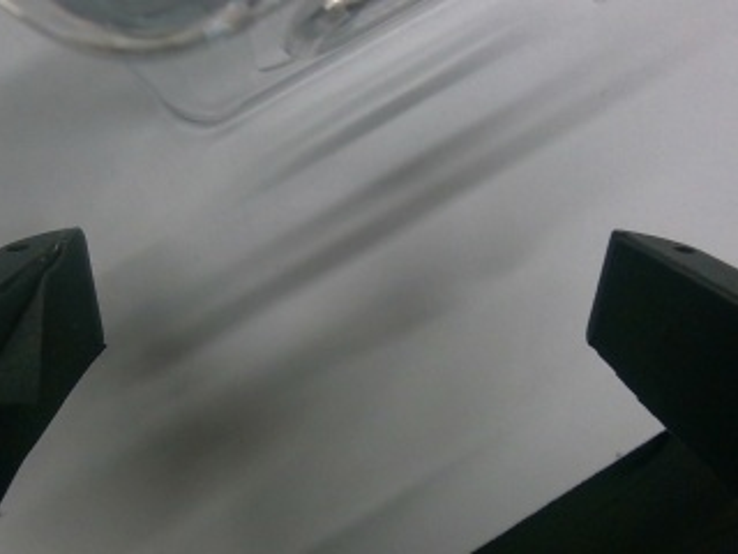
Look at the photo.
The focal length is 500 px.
Could you check if the surface at (582, 208) is closer to the camera than 100 mm? Answer yes or no.

No

The surface at (483, 213) is how far from the camera (millimeters)? Leave out the unit.

169

Find the distance between the surface at (416, 435) and the surface at (582, 208). (Unit: millimeters) Leave out the unit.

93

Where along the depth axis is the surface at (26, 63), counting from the camera (millimeters)? Leave out the unit.

139

Estimate depth: the surface at (416, 435). (Unit: millimeters) Leave out the unit.

164

Camera distance of the surface at (296, 220) (millimeters)? Leave out the unit.

154

